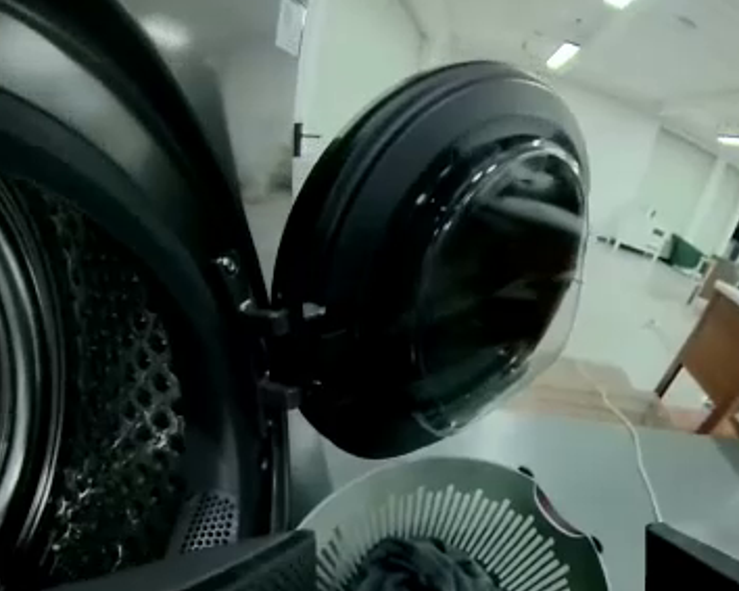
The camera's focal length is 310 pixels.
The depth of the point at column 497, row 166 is 0.234 metres.
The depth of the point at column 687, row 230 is 4.167 metres.
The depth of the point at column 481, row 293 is 0.302 metres.
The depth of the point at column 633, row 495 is 0.465 metres.
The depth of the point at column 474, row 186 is 0.228 metres.
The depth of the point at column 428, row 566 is 0.309 metres.
